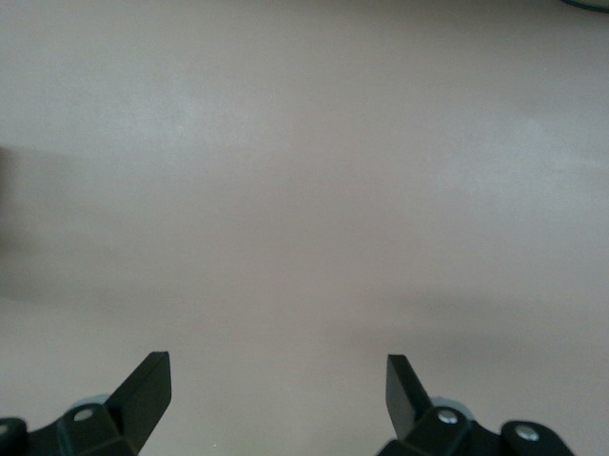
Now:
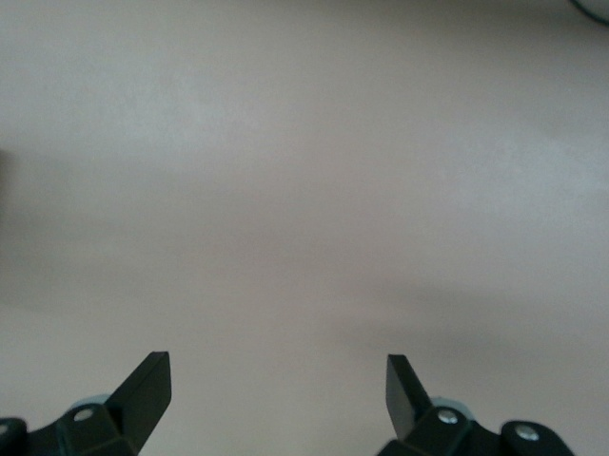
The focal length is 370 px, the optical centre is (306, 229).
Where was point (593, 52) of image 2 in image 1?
[566, 33]
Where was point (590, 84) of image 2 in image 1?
[565, 63]
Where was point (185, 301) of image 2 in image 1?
[184, 291]
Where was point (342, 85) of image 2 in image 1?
[326, 75]
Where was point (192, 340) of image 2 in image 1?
[193, 328]
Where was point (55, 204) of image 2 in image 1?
[56, 202]
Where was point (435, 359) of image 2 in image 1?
[430, 337]
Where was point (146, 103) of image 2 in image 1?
[139, 100]
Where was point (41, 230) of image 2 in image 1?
[43, 227]
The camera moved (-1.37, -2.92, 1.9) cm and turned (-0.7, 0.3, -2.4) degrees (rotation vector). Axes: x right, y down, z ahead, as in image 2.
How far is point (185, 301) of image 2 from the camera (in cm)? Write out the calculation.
In image 1: (184, 291)
Lens distortion: small
Corrected for the turn = (184, 291) rotated by (0.7, -0.3, 2.4) degrees = (180, 281)
Shift in y = 281 - 301 = -20 px
Pixels from centre = 281 - 229 = 52 px
Depth = (focal length · move down - pixels from centre · move ahead) / shift = (370 · (-2.92) - 52 · 1.9) / (-20) = (-1080.4 - 98.8) / (-20) = -1179.2 / (-20) = 59.0 cm
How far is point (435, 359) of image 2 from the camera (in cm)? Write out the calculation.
In image 1: (430, 337)
Lens distortion: small
Corrected for the turn = (430, 337) rotated by (0.7, -0.3, 2.4) degrees = (423, 337)
Shift in y = 337 - 359 = -22 px
Pixels from centre = 337 - 229 = 108 px
Depth = (focal length · move down - pixels from centre · move ahead) / shift = (370 · (-2.92) - 108 · 1.9) / (-22) = (-1080.4 - 205.2) / (-22) = -1285.6 / (-22) = 58.4 cm
